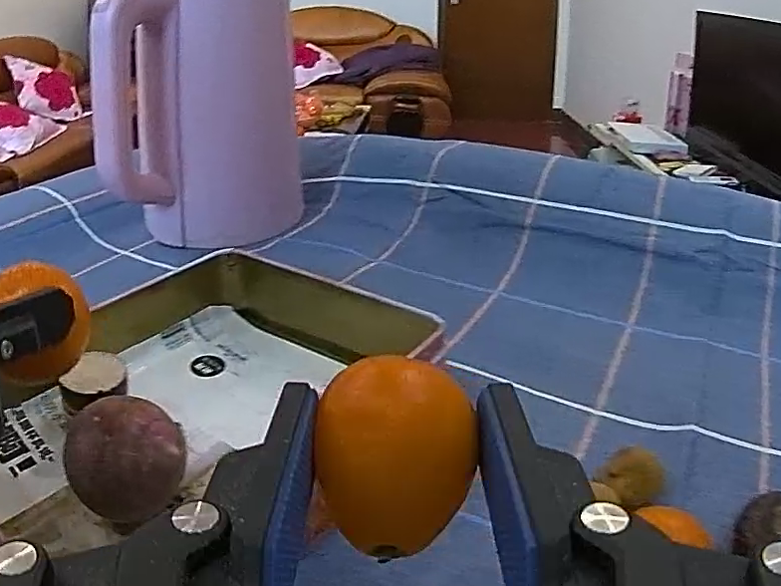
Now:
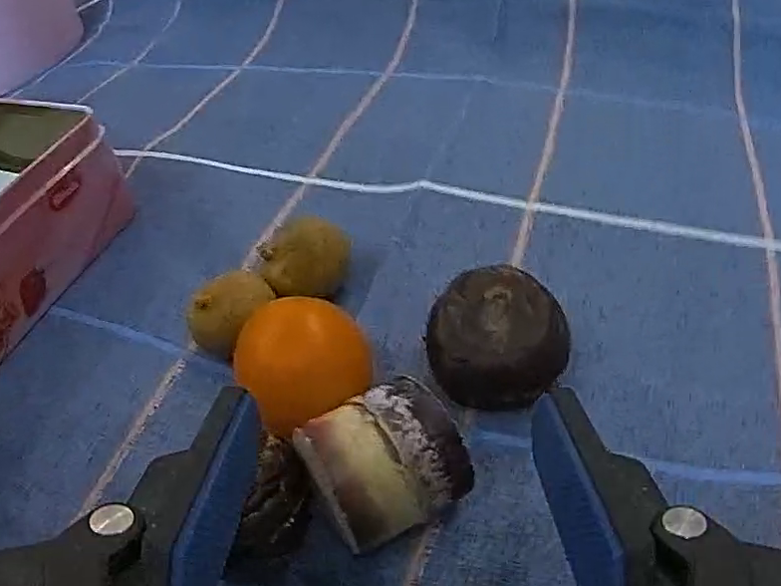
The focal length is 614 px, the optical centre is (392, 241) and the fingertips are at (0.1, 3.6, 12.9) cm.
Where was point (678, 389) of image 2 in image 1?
out of view
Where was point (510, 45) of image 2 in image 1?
[722, 313]
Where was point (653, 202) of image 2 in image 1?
out of view
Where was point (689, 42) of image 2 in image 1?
out of view
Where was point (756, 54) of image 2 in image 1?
out of view
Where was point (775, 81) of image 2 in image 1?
out of view
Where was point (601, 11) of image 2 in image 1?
out of view
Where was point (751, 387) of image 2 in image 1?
out of view
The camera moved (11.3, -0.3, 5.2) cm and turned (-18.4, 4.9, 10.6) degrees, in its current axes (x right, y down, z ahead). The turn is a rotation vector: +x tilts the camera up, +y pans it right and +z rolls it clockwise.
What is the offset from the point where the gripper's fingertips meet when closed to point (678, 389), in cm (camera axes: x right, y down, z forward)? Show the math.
Same point in image 1: out of view, so can't triangulate
Estimated depth ≈ 15.3 cm
Right of the camera ≈ 7.9 cm
Down from the camera ≈ 4.1 cm
From the fingertips = (right, down, depth) - fingertips = (7.9, 4.1, 15.3) - (0.1, 3.6, 12.9) = (7.8, 0.5, 2.4) cm
Between the fingers? no
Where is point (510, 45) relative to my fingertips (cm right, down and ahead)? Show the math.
Same point in image 1: (722, 313)
Lens distortion: too large to triangulate
Estimated depth ≈ 30.1 cm
Right of the camera ≈ 6.1 cm
Down from the camera ≈ -10.1 cm
From the fingertips = (right, down, depth) - fingertips = (6.1, -10.1, 30.1) - (0.1, 3.6, 12.9) = (6.0, -13.7, 17.2) cm
Between the fingers? no
